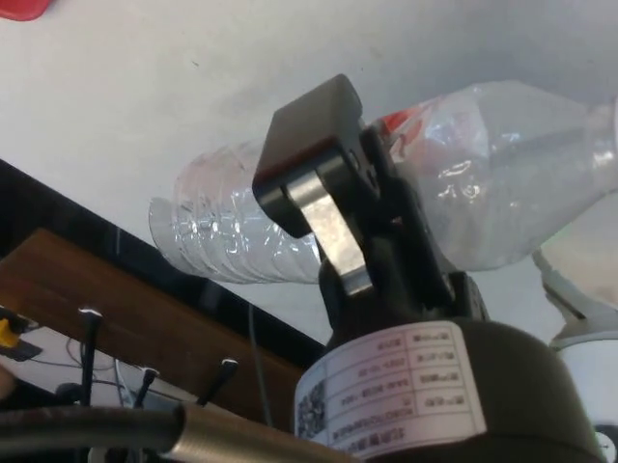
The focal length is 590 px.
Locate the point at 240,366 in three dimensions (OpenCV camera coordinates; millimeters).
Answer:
(-131, 233, 1100)

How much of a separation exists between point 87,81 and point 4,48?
0.07 m

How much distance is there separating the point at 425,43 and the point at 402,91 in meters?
0.04

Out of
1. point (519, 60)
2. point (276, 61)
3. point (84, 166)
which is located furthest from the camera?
point (84, 166)

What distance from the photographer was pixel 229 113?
46.8 centimetres

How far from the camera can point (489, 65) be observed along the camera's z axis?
0.38 meters

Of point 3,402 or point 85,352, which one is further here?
point 3,402

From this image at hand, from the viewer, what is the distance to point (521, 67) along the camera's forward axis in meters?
0.37

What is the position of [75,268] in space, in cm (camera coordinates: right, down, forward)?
(-35.7, 4.1, 89.8)

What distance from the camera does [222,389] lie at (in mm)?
1235

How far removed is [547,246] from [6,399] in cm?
165.6

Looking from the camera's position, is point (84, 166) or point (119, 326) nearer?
point (84, 166)

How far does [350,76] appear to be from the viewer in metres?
0.41

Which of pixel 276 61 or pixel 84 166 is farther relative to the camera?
pixel 84 166

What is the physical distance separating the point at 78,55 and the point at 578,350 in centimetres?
54.2

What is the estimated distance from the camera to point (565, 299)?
1.926 feet

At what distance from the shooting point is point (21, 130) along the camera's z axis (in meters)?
0.55

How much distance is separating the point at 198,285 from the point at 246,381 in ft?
1.18

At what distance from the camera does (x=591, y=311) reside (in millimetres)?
594

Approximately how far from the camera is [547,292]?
1.883 ft

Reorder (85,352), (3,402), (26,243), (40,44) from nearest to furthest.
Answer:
(40,44) → (26,243) → (85,352) → (3,402)

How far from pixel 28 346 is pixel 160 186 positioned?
1.00 metres

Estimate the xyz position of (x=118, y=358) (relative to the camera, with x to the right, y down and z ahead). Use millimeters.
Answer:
(-403, 244, 1235)
